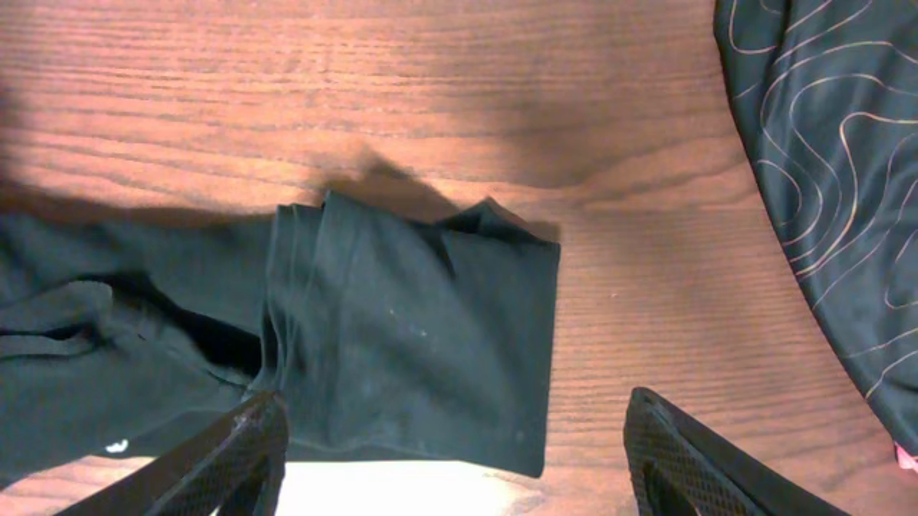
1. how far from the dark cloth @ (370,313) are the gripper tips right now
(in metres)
around 0.188 m
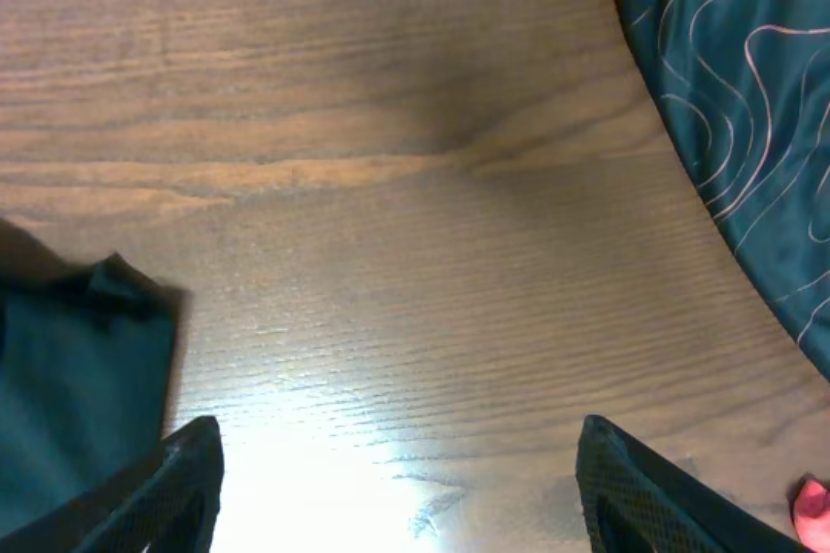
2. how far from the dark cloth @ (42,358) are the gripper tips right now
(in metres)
around 0.254 m
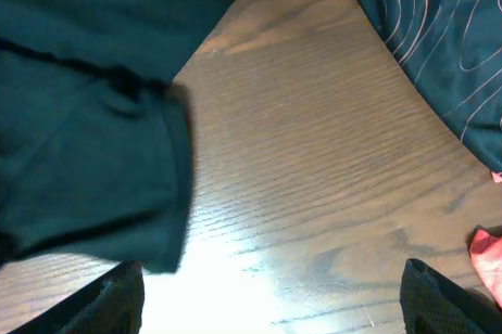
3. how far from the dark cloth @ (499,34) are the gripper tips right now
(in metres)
around 0.285 m
